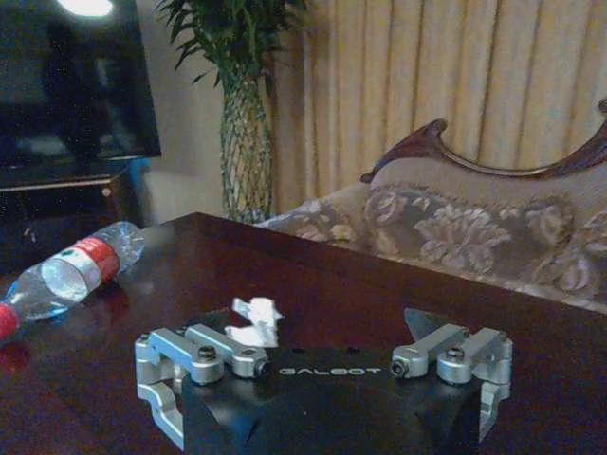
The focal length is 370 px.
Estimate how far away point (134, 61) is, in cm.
205.3
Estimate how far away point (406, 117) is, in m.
2.120
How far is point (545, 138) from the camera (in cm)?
175.7
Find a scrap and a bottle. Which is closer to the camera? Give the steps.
Scrap: at (253, 319), depth ≈ 34.5 cm
Bottle: at (65, 273), depth ≈ 42.6 cm
Depths: 34.5 < 42.6
Closer to the camera: scrap
